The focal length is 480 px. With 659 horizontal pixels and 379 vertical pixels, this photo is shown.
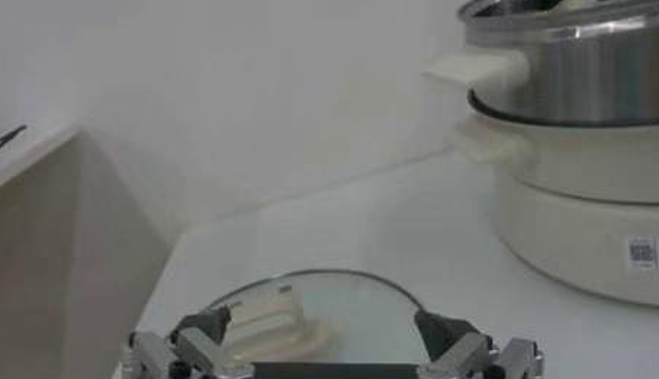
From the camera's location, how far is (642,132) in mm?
295

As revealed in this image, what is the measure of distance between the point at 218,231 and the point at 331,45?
30.5cm

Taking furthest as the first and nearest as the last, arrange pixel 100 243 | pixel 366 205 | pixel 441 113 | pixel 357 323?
pixel 100 243
pixel 441 113
pixel 366 205
pixel 357 323

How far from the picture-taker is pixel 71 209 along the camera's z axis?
0.734m

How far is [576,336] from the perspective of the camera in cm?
35.6

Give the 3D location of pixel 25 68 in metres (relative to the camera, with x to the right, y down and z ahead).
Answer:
(-0.427, -0.169, 0.648)

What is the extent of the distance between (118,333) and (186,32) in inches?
21.18

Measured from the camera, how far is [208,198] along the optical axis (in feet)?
2.406

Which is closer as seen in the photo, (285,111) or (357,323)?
(357,323)

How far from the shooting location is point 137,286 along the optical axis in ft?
2.605

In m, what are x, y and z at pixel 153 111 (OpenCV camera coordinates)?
(-0.255, -0.113, 0.677)

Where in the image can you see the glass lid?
(351, 310)

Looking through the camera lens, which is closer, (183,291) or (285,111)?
(183,291)

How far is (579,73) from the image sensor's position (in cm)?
30.2

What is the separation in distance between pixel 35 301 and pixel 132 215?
0.840 ft

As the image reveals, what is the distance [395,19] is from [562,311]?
421 mm

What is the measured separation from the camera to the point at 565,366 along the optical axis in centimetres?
33.5

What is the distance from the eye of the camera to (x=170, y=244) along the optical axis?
764mm
